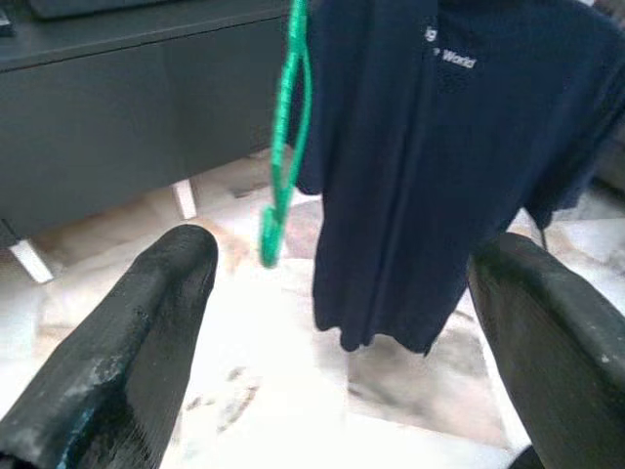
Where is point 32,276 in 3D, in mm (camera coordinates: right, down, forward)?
(-661, 91, 894)

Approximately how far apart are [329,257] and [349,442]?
0.363m

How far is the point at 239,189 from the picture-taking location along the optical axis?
118.3 centimetres

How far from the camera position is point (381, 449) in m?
0.720

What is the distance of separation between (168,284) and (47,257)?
1.101m

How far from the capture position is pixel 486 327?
0.096 metres

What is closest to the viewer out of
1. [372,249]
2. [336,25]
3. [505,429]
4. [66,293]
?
[336,25]

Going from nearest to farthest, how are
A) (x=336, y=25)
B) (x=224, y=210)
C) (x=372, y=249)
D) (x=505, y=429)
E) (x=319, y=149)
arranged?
(x=336, y=25)
(x=319, y=149)
(x=372, y=249)
(x=505, y=429)
(x=224, y=210)

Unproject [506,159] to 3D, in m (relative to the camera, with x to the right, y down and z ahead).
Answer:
(0.215, -0.088, 0.445)

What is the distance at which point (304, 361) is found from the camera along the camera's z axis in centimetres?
82.8

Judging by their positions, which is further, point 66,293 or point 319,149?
point 66,293

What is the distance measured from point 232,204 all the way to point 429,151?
0.777 meters

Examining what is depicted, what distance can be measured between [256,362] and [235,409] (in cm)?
10.1

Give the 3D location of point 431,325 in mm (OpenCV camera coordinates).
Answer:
(202, 159, 696)

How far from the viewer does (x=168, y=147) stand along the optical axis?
0.826 m

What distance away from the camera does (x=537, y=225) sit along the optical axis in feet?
1.674

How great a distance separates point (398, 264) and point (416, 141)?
8.20 inches

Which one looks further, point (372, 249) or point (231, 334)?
point (231, 334)

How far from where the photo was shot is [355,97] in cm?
42.7

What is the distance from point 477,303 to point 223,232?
1.004 meters

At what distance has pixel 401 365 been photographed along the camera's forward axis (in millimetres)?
832

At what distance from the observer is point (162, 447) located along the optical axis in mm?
74

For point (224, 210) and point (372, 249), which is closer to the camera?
point (372, 249)
